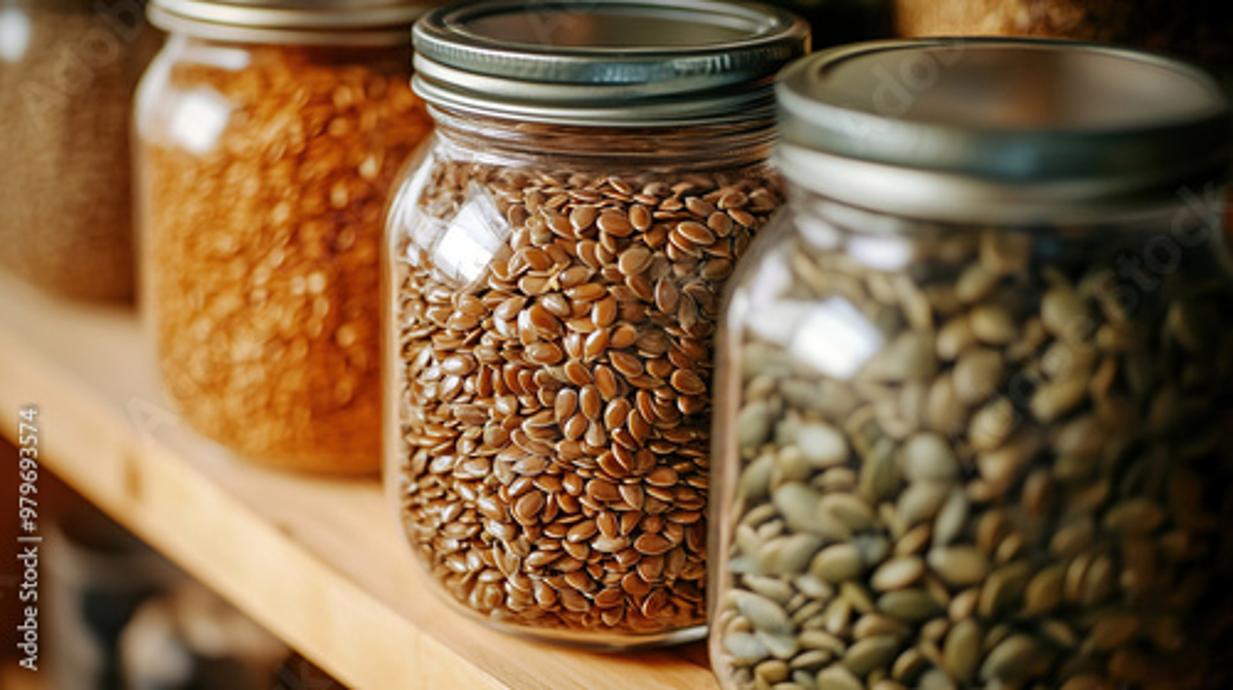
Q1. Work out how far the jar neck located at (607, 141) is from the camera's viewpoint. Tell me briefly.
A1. Estimated at 44.7 cm.

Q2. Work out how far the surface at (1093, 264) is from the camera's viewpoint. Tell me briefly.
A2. Estimated at 37.8 cm.

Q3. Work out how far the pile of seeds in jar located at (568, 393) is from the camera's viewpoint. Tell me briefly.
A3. Estimated at 44.4 cm.

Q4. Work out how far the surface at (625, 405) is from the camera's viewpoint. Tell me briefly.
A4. Estimated at 44.2 cm.

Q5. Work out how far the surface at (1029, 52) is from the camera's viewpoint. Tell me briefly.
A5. Estimated at 42.2 cm.

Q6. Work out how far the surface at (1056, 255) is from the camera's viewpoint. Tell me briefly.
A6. Estimated at 37.7 cm.

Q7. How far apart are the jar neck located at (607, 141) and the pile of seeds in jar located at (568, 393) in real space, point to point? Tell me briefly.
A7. approx 5.3 cm

